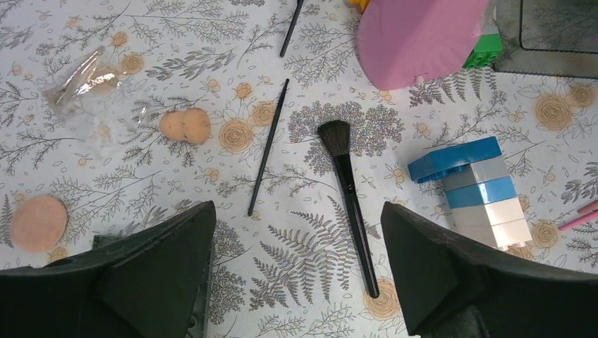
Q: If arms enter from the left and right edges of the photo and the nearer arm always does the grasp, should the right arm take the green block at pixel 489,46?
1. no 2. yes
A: 2.
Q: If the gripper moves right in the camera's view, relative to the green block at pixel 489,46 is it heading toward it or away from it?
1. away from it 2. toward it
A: 2.
